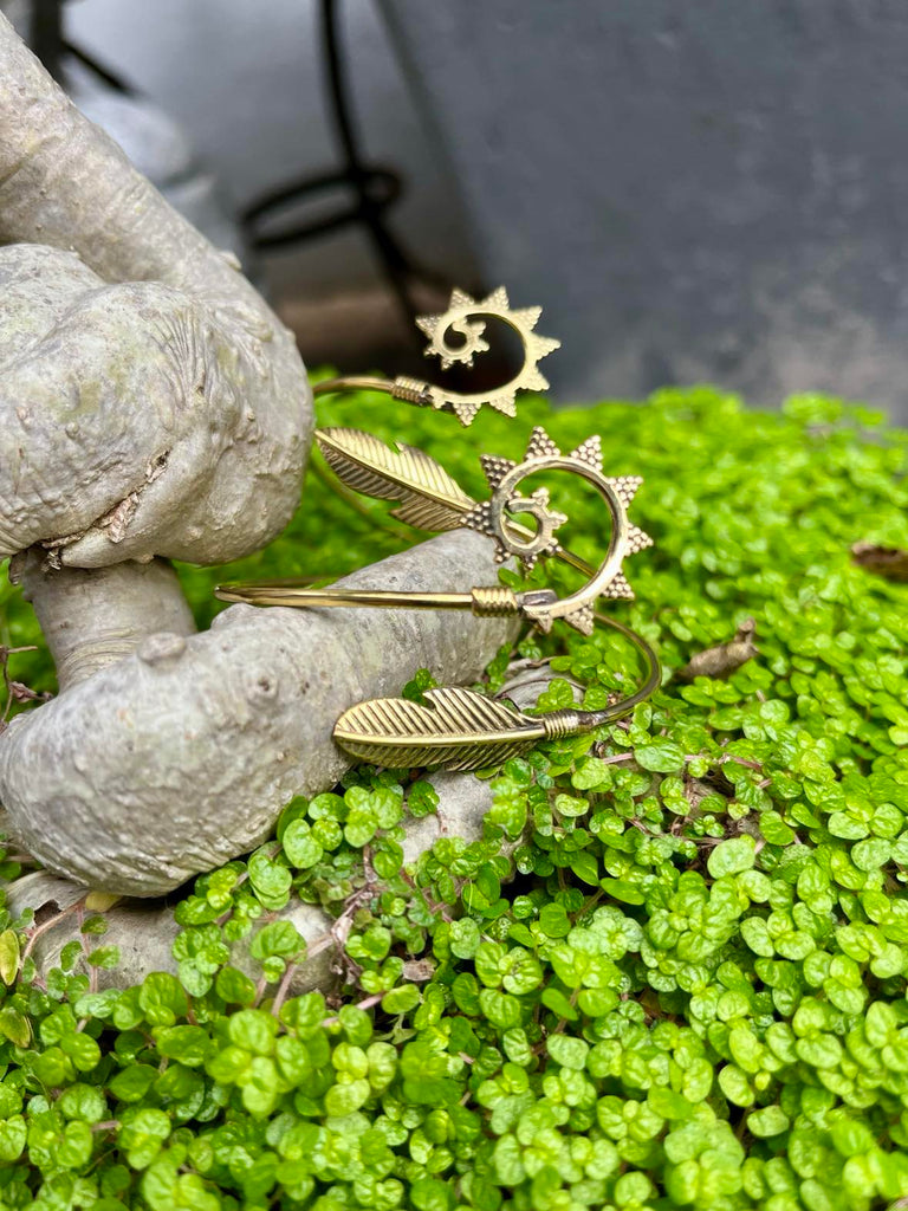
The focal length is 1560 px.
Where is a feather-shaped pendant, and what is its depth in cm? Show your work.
Position in the image: (439, 730)
Edge pixels: (335, 730), (550, 730)
Size in pixels = 550 - 335 = 215 px
Real size ≈ 3.4 cm
Distance = focal length · real size / size in pixels = 1560 · 3.4 / 215 = 24.7 cm
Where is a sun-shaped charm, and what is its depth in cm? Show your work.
Position in the image: (552, 519)
Edge pixels: (494, 454), (615, 597)
Size in pixels = √((615 - 494)² + (597 - 454)²) = 187 px
Real size ≈ 3.1 cm
Distance = focal length · real size / size in pixels = 1560 · 3.1 / 187 = 25.9 cm
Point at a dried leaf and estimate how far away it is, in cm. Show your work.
Position in the image: (722, 655)
Edge pixels: (685, 679), (756, 629)
Size in pixels = √((756 - 685)² + (679 - 629)²) = 87 px
Real size ≈ 1.7 cm
Distance = focal length · real size / size in pixels = 1560 · 1.7 / 87 = 30.5 cm
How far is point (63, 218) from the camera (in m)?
0.28
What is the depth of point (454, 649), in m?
0.27
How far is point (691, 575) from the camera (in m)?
0.33
